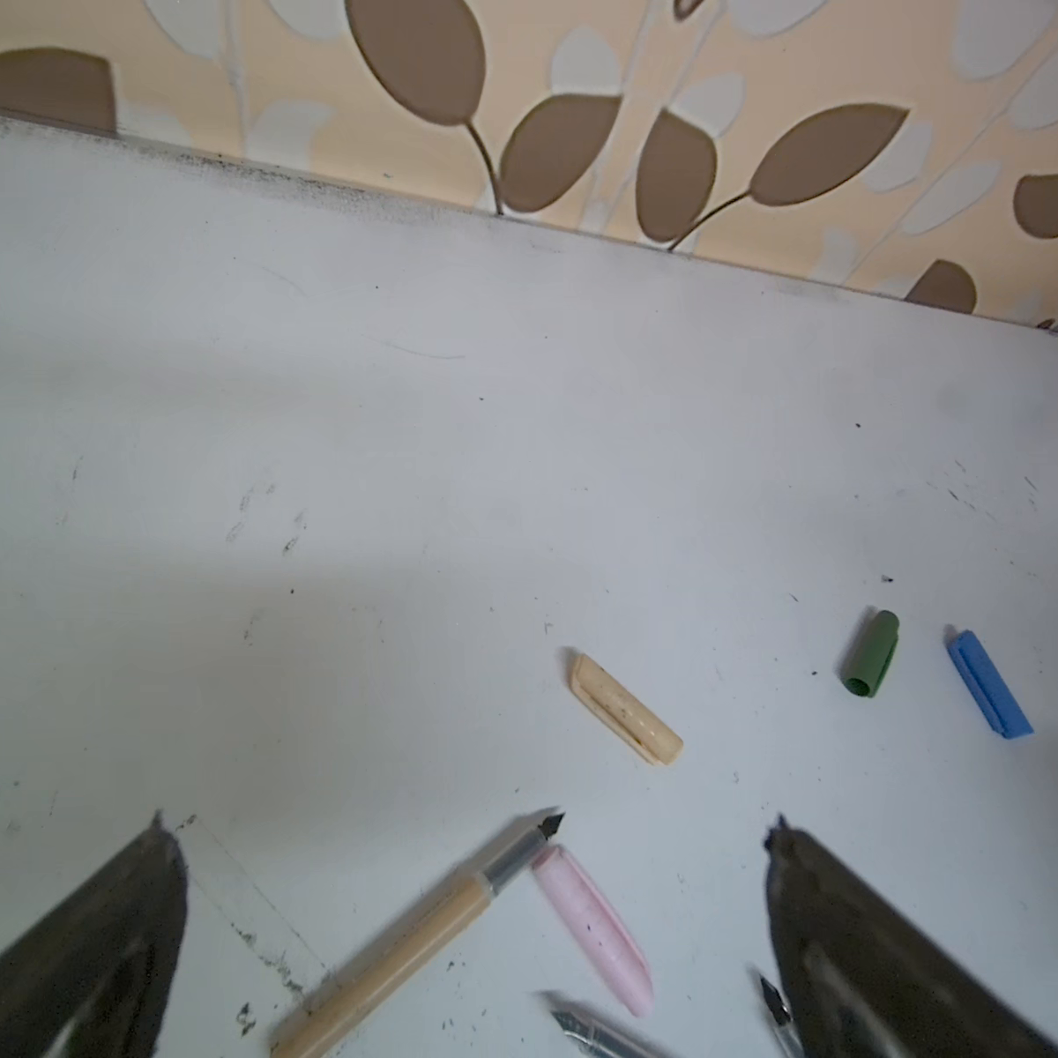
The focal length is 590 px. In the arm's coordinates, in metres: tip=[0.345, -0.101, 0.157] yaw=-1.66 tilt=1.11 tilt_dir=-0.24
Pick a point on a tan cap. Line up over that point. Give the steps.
Tan cap: pixel (626, 707)
Going straight down, the gripper lands at: (356, 930)
Error right in the image ~ 0.110 m
Error up in the image ~ 0.080 m
Image right, in the arm's axes = (cos(yaw), sin(yaw)) = (cos(-1.66), sin(-1.66)) = (-0.089, -0.996)
Image up, in the arm's axes = (-sin(yaw), cos(yaw)) = (0.996, -0.089)
Move = error right * image right + error up * image up = 0.110 * (-0.089, -0.996) + 0.080 * (0.996, -0.089) = (0.070, -0.117) m
Target = tip + move = (0.345, -0.101) + (0.070, -0.117) = (0.415, -0.218) m
Distance to move = sqrt(0.070**2 + (-0.117)**2) = 0.136 m
Lined up before the move (within 0.02 m)? 0.136 >= 0.02, so no
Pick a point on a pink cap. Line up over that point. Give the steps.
Pink cap: pixel (591, 927)
Going straight down, the gripper lands at: (356, 930)
Error right in the image ~ 0.086 m
Error up in the image ~ 0.002 m
Image right, in the arm's axes = (cos(yaw), sin(yaw)) = (cos(-1.66), sin(-1.66)) = (-0.089, -0.996)
Image up, in the arm's axes = (-sin(yaw), cos(yaw)) = (0.996, -0.089)
Move = error right * image right + error up * image up = 0.086 * (-0.089, -0.996) + 0.002 * (0.996, -0.089) = (-0.006, -0.086) m
Target = tip + move = (0.345, -0.101) + (-0.006, -0.086) = (0.339, -0.187) m
Distance to move = sqrt((-0.006)**2 + (-0.086)**2) = 0.086 m
Lined up before the move (within 0.02 m)? 0.086 >= 0.02, so no
